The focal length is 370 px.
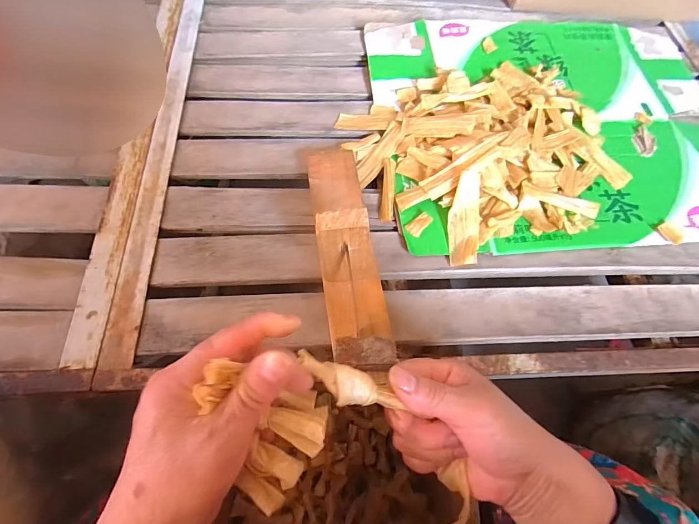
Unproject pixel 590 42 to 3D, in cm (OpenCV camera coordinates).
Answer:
(39.5, -36.1, 60.3)

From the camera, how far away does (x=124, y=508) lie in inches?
6.83

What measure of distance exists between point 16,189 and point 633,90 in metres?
0.84

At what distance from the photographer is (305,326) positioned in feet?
1.23

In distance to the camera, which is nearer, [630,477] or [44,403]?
[630,477]

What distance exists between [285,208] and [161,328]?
7.30 inches

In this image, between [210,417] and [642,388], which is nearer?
[210,417]

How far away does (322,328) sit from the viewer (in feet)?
1.23

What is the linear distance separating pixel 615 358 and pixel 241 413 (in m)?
0.39

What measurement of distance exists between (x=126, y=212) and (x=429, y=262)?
35.5 centimetres

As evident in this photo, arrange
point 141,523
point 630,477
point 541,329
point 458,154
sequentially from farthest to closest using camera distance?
point 458,154 → point 541,329 → point 630,477 → point 141,523

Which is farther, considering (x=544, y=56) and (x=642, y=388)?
(x=642, y=388)

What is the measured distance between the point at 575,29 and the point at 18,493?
3.053 ft

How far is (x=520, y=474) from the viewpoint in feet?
0.75

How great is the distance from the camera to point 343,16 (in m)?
0.60

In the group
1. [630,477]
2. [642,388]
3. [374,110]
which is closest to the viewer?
[630,477]

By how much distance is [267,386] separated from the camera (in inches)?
7.65

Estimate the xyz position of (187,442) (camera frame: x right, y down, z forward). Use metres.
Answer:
(-0.079, 0.088, 0.179)

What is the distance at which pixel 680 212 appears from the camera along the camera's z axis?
1.506ft

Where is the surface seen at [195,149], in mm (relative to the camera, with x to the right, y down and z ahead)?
(-198, -145, 471)

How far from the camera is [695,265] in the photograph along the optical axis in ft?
1.43

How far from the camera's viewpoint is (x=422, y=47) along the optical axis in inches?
21.97

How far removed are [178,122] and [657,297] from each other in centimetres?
62.3
